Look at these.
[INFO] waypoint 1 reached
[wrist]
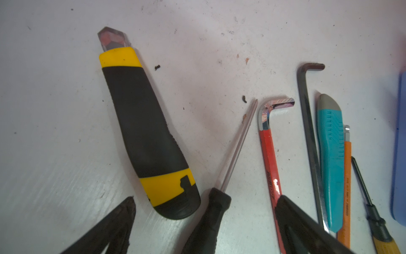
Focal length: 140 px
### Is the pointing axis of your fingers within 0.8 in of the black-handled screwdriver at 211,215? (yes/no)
No.

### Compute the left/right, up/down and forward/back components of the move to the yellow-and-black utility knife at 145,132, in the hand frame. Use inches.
Left 1.8 in, up 1.3 in, forward 1.5 in.

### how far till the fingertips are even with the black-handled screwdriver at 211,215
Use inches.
Roughly 0.6 in.

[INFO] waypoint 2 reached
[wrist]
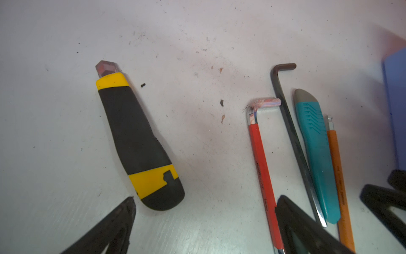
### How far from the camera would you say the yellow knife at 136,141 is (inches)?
Roughly 5.3 in.

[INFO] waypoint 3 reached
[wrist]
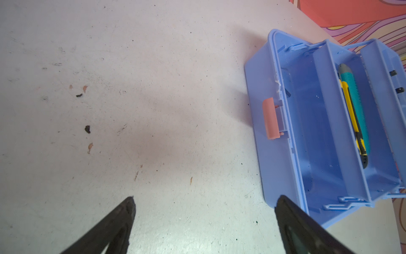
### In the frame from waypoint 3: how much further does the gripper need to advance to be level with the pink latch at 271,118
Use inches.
Roughly 3.9 in.

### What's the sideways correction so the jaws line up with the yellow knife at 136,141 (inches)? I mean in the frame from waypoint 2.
Left 2.5 in.

